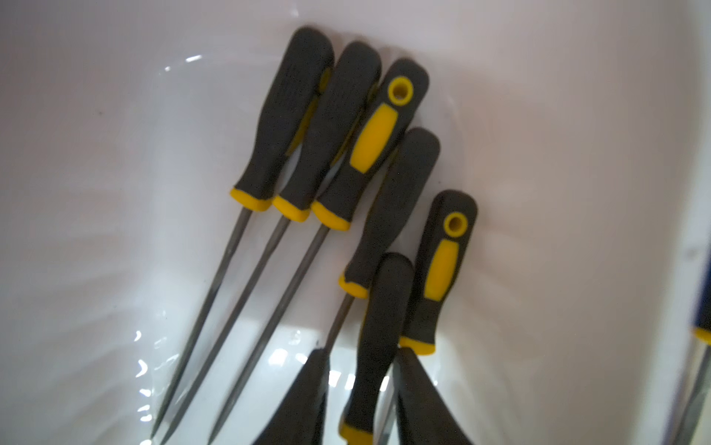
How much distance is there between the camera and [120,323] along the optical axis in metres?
0.110

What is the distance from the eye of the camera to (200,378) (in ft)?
0.380

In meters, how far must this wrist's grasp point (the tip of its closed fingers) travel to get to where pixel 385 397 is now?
0.033

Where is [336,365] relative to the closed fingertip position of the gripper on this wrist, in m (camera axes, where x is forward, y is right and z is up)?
(0.021, -0.011, -0.013)

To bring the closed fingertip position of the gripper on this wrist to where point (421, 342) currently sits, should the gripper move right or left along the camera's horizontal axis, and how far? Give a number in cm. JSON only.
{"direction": "right", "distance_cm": 2.4}

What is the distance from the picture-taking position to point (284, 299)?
0.370ft

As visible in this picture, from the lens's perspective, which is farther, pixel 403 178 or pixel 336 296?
pixel 336 296

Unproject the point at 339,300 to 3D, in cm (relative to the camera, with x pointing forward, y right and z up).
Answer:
(11.3, -0.9, -3.4)

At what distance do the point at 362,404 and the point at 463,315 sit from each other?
0.186 feet

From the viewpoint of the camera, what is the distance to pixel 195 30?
0.095 metres

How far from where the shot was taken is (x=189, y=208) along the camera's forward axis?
4.09 inches

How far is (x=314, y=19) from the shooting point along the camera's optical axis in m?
0.095

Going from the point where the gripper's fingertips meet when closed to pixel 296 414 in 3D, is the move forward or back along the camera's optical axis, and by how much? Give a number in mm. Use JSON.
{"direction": "back", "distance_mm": 32}

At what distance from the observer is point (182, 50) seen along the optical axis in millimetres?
95

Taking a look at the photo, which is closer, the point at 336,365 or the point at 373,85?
the point at 373,85

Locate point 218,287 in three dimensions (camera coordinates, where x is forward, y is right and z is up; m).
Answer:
(0.110, -0.062, -0.028)

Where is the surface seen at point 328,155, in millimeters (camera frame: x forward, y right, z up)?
(91, -11, 22)

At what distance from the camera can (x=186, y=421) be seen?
0.119m

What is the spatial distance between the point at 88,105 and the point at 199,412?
13.3 cm

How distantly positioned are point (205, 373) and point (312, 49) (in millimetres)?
137

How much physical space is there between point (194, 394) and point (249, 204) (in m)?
0.094

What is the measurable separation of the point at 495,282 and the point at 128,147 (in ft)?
0.533

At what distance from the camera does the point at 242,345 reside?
11.5cm

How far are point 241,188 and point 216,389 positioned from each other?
0.093 m
